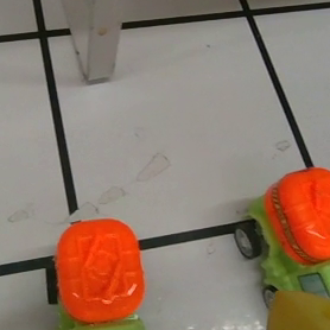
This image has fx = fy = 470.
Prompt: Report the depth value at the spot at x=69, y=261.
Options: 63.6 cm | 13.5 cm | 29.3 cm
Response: 13.5 cm

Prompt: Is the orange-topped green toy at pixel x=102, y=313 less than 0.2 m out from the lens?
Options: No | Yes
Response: Yes

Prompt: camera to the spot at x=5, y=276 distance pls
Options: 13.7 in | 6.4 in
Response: 6.4 in

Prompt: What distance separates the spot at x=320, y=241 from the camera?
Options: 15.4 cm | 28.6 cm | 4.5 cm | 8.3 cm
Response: 15.4 cm

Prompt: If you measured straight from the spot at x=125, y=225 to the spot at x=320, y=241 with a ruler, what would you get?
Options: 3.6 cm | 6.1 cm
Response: 6.1 cm

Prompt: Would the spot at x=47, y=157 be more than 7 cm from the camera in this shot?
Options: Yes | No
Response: Yes

